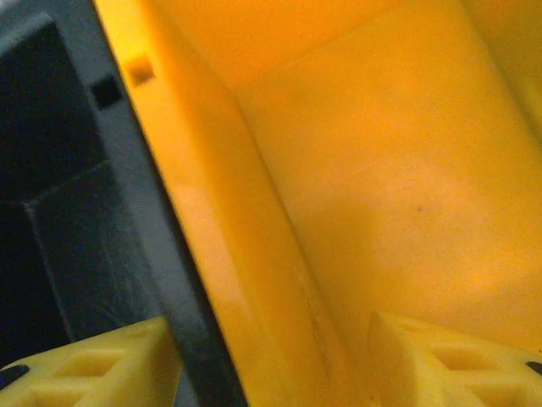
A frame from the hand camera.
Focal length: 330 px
In the wrist view, how should the gripper be shifted to sit in line with the yellow-orange bin at (398,152)? -> 2.0 inches right / 1.3 inches up.
Which direction and how far sideways to align the fingertips with the black bin at (60,245)? -> 4.3 inches left.
How far forward must the end effector still travel before its fingertips draw level with the yellow-orange bin at (398,152)? -> 2.5 inches.
How much does the wrist need to advance for the fingertips to be even with the black bin at (60,245)? -> 2.9 inches.
